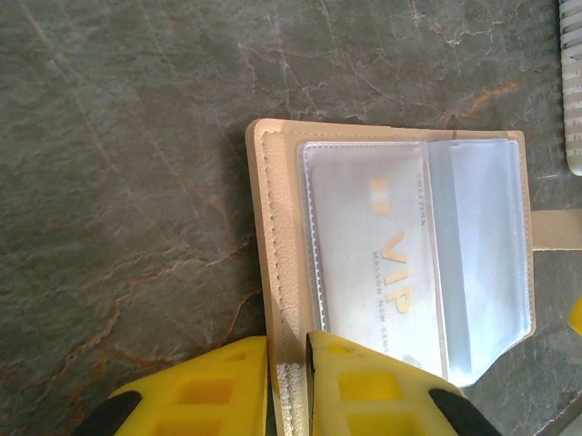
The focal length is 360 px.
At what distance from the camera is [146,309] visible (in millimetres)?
79

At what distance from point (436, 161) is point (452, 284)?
47 mm

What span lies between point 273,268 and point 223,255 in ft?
0.04

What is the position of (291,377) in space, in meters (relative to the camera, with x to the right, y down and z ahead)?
(0.001, 0.041, 0.093)

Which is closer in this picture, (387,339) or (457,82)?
(387,339)

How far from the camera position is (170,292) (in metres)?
0.08

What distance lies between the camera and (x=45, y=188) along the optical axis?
0.07 meters

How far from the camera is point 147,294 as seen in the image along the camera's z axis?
79mm

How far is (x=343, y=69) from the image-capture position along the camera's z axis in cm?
11.6

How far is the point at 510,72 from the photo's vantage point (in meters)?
0.19

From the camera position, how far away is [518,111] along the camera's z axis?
0.19m

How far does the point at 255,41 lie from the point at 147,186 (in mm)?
50

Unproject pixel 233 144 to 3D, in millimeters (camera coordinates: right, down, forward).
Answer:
(-14, -19, 92)

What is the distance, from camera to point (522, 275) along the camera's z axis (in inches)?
6.73

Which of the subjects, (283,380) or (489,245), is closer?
(283,380)

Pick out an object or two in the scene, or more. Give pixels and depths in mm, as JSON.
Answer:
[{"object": "beige wallet", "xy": [274, 228], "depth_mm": 91}, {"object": "card holder", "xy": [373, 245], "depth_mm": 109}, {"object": "VIP card", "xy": [382, 263], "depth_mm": 111}]

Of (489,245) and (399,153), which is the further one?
(489,245)

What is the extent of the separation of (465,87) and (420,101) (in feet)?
0.12
